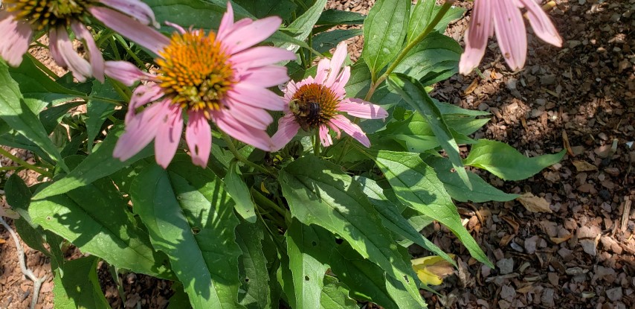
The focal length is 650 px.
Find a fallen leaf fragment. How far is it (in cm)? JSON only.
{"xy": [432, 269], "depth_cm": 57.9}
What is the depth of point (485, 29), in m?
0.307
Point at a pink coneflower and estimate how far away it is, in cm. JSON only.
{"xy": [325, 104], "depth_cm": 39.7}
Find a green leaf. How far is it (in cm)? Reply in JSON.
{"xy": [100, 226], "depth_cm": 39.0}
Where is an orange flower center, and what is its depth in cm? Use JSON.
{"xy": [195, 71], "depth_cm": 31.5}
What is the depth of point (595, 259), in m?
0.593
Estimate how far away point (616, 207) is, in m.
0.611
